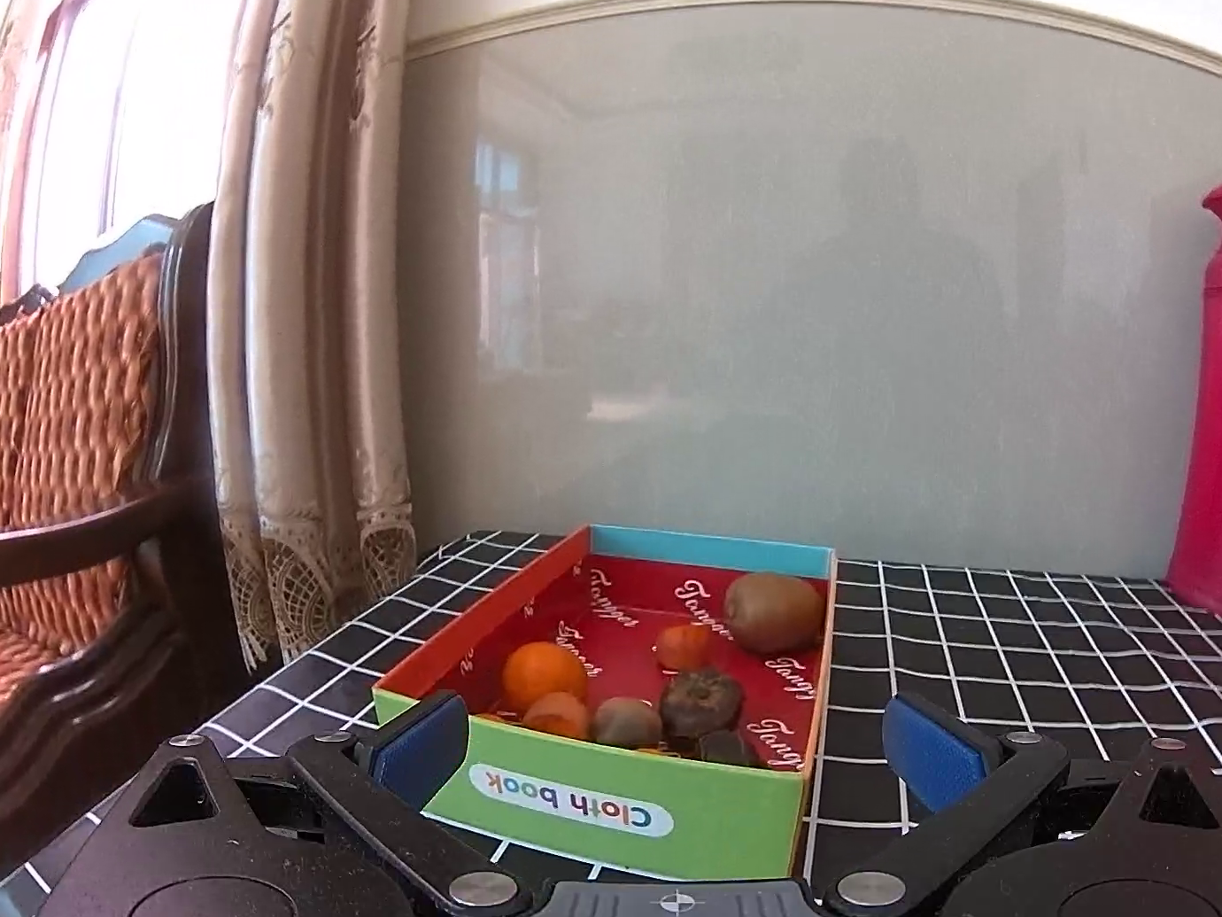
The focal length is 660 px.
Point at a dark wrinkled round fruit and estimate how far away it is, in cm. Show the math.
Position in the image: (730, 748)
Opposite edges: (699, 743), (752, 750)
Size in the image = √((752 - 699)² + (750 - 743)²) = 53 px
Physical size ≈ 1.9 cm
Depth = focal length · physical size / size in the image = 660 · 1.9 / 53 = 23.7 cm
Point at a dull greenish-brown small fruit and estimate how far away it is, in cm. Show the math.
Position in the image: (769, 612)
Opposite edges: (724, 613), (823, 613)
Size in the image = 823 - 724 = 99 px
Physical size ≈ 6.0 cm
Depth = focal length · physical size / size in the image = 660 · 6.0 / 99 = 40.0 cm
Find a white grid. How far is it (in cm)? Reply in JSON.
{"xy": [1182, 648], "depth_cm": 38.6}
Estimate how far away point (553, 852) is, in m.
0.233
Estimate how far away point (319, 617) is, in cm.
58.8
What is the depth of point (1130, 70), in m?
0.406
